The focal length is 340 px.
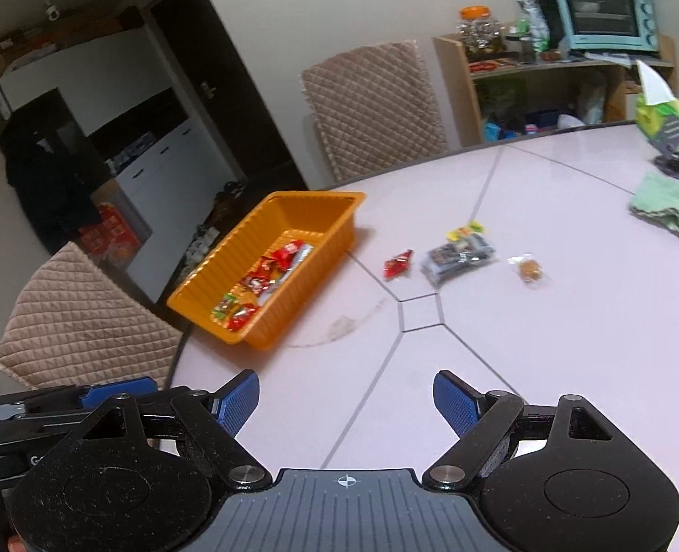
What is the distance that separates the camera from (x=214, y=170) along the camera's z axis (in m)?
2.935

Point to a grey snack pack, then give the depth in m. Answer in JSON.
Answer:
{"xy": [459, 257], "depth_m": 0.374}

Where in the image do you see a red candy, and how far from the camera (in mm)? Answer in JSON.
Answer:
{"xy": [399, 264], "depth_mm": 418}

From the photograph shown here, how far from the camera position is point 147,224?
82.24 inches

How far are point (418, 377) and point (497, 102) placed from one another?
1.299 m

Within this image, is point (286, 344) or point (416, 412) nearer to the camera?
point (416, 412)

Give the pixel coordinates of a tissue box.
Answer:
(649, 119)

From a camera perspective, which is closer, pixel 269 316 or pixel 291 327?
pixel 269 316

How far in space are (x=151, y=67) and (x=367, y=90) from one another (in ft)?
7.828

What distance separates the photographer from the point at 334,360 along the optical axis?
0.370m

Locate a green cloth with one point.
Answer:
(672,206)

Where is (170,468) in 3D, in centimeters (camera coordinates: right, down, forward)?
(-3.3, 3.6, 5.2)

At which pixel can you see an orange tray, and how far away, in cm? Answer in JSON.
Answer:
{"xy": [329, 252], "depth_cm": 45.9}

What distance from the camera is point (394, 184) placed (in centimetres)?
59.9

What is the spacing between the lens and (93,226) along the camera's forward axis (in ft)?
6.229

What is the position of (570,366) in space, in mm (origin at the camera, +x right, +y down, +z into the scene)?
(211, 80, 253)

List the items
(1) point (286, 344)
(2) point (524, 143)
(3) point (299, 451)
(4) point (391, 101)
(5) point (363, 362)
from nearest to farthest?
(3) point (299, 451)
(5) point (363, 362)
(1) point (286, 344)
(2) point (524, 143)
(4) point (391, 101)

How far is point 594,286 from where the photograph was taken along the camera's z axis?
0.970ft

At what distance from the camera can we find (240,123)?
286.1cm

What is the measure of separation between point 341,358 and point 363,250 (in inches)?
7.05

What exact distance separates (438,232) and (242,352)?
12.31 inches

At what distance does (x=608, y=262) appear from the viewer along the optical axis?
30.6 centimetres

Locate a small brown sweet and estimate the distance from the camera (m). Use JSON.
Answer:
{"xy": [530, 269], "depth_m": 0.335}
